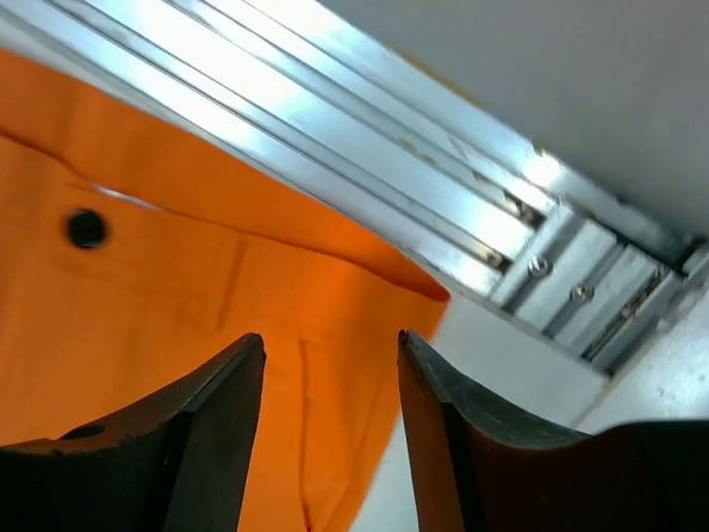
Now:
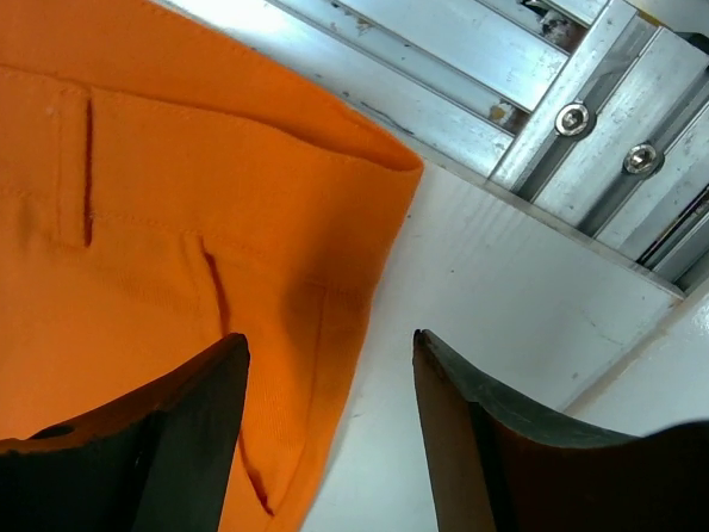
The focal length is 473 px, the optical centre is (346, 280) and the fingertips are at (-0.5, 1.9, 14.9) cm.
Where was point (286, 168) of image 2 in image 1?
[362, 287]
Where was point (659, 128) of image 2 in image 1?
[590, 274]
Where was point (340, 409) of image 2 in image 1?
[378, 458]
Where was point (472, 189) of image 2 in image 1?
[476, 306]
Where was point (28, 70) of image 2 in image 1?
[205, 220]
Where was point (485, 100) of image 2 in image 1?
[485, 252]
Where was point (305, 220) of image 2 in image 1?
[372, 319]
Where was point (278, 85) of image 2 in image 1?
[360, 238]
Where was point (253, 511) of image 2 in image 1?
out of view
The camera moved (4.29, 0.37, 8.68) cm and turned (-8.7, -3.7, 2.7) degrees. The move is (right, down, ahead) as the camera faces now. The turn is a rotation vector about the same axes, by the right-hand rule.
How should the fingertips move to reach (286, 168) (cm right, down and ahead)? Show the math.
Same point in image 1: (362, 287)
Lens distortion: small
Corrected for the turn = (362, 287) rotated by (8.7, 3.7, -2.7) degrees = (392, 213)
Disparity in x = 392 - 286 = 106 px
Pixels from centre = 392 - 346 = 46 px
Depth = (focal length * move right - pixels from centre * move ahead) / disparity = (473 * 4.29 - 46 * 8.68) / 106 = (2029.17 - 399.28) / 106 = 1629.89 / 106 = 15.4 cm
Right of the camera = (x - centre x) * depth / focal length = (286 - 346) * 15.4 / 473 = -2.0 cm
Down from the camera = (y - centre y) * depth / focal length = (168 - 280) * 15.4 / 473 = -3.6 cm
From the fingertips = (right, down, depth) - fingertips = (-2.0, -3.6, 15.4) - (-0.5, 1.9, 14.9) = (-1.5, -5.5, 0.5) cm
Between the fingers? no
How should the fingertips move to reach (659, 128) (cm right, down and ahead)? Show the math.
Same point in image 1: (590, 274)
Lens distortion: small
Corrected for the turn = (590, 274) rotated by (8.7, 3.7, -2.7) degrees = (632, 187)
Disparity in y = 187 - 128 = 59 px
Pixels from centre = 187 - 280 = -93 px
Depth = (focal length * move down - pixels from centre * move ahead) / disparity = (473 * 0.37 - (-93) * 8.68) / 59 = (175.01 - (-807.24)) / 59 = 982.25 / 59 = 16.6 cm
Right of the camera ~ 11.2 cm
Down from the camera ~ -5.4 cm
From the fingertips = (right, down, depth) - fingertips = (11.2, -5.4, 16.6) - (-0.5, 1.9, 14.9) = (11.7, -7.3, 1.7) cm
Between the fingers? no
